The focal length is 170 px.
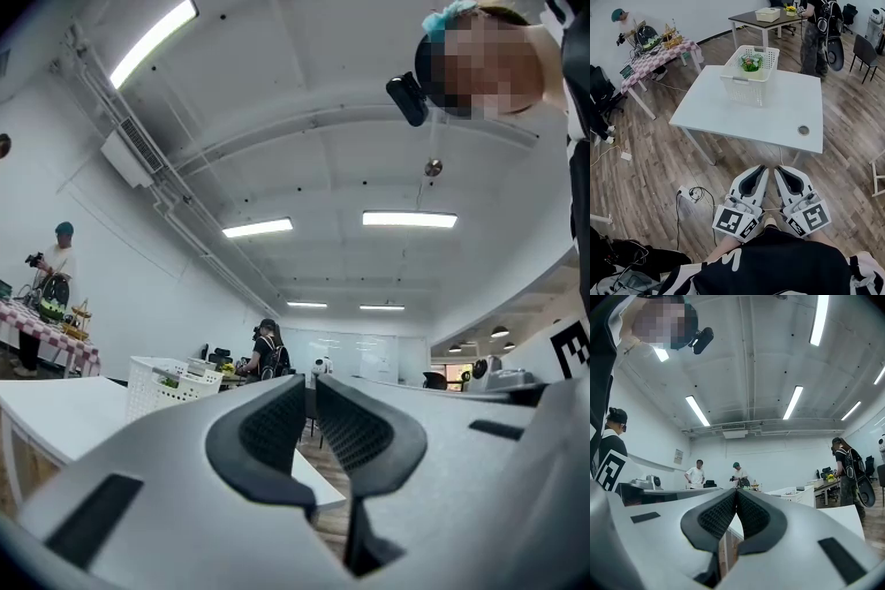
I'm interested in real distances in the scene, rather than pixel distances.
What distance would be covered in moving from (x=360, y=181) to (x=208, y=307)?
401.9 centimetres

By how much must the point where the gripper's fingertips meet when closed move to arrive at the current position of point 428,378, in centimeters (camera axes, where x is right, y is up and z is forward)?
(114.3, -70.4, 108.8)

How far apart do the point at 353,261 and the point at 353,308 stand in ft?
6.637

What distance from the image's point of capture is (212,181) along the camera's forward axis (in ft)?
8.493

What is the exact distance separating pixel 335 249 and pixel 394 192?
5.959ft

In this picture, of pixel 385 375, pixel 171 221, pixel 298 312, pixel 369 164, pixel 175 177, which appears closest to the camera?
pixel 369 164

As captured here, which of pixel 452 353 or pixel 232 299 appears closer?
pixel 232 299

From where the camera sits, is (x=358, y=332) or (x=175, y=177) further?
(x=358, y=332)

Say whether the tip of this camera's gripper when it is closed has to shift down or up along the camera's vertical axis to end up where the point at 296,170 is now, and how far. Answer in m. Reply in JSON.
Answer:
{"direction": "up", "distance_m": 1.919}

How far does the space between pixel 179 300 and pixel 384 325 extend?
554.2cm

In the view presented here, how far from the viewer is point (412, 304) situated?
16.391 feet

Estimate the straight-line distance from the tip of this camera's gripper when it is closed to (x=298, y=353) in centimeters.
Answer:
568.9

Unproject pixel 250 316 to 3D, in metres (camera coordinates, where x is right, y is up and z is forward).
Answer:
(-1.425, -0.721, 5.501)

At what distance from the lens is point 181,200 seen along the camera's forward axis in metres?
2.438

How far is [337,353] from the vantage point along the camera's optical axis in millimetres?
5129

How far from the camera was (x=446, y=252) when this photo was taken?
3.014 m

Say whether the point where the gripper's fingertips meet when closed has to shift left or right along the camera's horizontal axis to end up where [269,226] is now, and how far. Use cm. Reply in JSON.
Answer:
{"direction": "left", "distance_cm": 37.6}

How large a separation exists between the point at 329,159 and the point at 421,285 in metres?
4.294

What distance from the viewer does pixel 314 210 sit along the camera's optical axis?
9.582ft

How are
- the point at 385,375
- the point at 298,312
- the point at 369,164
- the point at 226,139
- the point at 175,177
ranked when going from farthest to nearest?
the point at 298,312, the point at 385,375, the point at 175,177, the point at 369,164, the point at 226,139

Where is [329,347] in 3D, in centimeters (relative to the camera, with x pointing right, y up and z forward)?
(109.2, -166.5, 526.9)

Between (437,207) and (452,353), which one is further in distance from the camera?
(452,353)

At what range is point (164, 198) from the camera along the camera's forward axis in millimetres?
2155

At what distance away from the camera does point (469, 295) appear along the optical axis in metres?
2.657

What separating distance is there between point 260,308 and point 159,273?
3.512m

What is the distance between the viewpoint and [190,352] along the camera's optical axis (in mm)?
3461

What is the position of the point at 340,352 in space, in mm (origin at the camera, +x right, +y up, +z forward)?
(1392, -1783, 5116)
